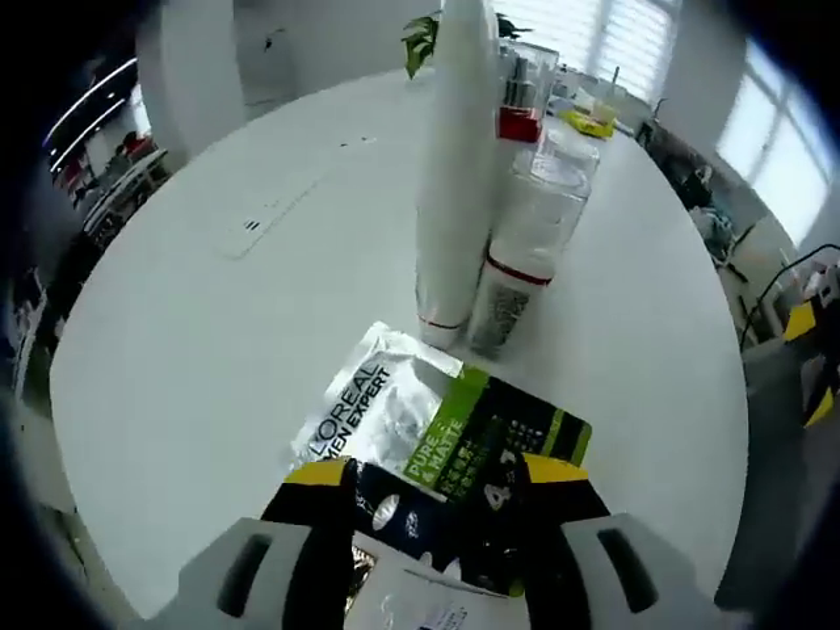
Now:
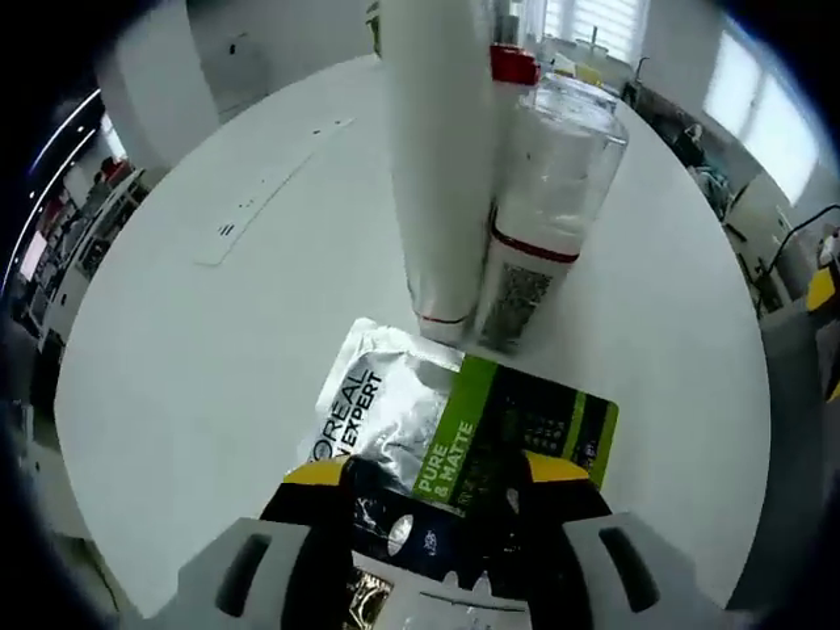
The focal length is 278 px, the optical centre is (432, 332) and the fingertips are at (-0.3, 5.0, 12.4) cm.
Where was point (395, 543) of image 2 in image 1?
[380, 520]
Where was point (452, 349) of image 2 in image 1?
[451, 358]
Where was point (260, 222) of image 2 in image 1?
[284, 224]
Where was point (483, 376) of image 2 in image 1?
[476, 382]
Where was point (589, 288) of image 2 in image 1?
[569, 308]
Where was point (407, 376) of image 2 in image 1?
[411, 375]
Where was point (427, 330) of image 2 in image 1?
[430, 335]
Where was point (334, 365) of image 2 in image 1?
[348, 359]
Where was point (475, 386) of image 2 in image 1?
[468, 390]
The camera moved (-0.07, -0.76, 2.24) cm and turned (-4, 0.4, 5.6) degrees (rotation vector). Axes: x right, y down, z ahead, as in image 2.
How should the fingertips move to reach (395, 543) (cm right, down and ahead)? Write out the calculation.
Same point in image 1: (380, 520)
Lens distortion: too large to triangulate
Estimated depth ≈ 10.1 cm
Right of the camera ≈ -1.7 cm
Down from the camera ≈ 9.8 cm
Offset = (right, down, depth) − fingertips = (-1.7, 9.8, 10.1) − (-0.3, 5.0, 12.4) = (-1.4, 4.8, -2.3) cm
Between the fingers? no
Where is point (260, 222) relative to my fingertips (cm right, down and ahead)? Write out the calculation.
Same point in image 1: (284, 224)
Lens distortion: too large to triangulate
Estimated depth ≈ 20.3 cm
Right of the camera ≈ -15.7 cm
Down from the camera ≈ -10.0 cm
Offset = (right, down, depth) − fingertips = (-15.7, -10.0, 20.3) − (-0.3, 5.0, 12.4) = (-15.4, -15.0, 7.9) cm
Between the fingers? no
